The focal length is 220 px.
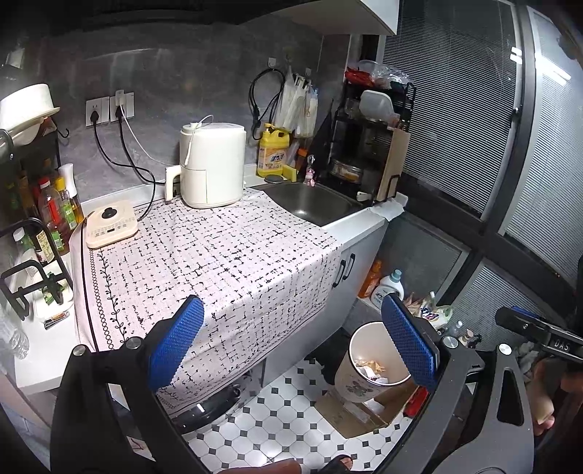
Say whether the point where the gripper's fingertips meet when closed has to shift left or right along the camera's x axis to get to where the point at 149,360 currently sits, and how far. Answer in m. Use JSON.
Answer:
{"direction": "left", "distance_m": 0.052}

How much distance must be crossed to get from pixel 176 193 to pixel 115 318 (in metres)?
0.549

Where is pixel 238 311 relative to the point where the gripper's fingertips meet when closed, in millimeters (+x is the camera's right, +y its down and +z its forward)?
(-105, 121, 290)

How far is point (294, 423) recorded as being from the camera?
848 mm

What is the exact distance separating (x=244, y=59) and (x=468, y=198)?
1.127 metres

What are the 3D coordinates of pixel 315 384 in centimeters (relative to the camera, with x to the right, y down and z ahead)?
(14.0, 86.2, 106.9)

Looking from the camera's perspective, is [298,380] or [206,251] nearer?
[206,251]

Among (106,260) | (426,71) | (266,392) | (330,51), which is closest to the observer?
(106,260)

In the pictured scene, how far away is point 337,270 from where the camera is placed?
748mm

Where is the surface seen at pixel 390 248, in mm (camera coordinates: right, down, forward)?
(528, 77, 1117)

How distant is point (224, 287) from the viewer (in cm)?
42.9

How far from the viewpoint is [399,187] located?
971 millimetres

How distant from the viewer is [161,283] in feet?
1.320

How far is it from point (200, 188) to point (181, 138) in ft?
0.571

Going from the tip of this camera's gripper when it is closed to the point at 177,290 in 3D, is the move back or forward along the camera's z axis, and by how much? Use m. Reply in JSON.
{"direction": "forward", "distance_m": 0.265}

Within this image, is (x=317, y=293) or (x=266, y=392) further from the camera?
(x=266, y=392)

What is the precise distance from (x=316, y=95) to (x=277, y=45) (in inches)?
12.36

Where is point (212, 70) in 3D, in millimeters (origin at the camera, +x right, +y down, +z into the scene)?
(-290, -601, 630)

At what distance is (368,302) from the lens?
1.175 m

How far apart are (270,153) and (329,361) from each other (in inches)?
46.72

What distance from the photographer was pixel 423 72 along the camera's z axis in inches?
27.65

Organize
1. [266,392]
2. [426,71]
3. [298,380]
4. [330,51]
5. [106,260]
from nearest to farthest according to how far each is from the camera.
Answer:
1. [106,260]
2. [426,71]
3. [330,51]
4. [266,392]
5. [298,380]

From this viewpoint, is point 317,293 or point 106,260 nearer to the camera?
point 106,260

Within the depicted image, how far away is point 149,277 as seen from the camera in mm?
408

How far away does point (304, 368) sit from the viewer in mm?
1156

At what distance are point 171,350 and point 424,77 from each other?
3.960ft

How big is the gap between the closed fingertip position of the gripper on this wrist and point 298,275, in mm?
394
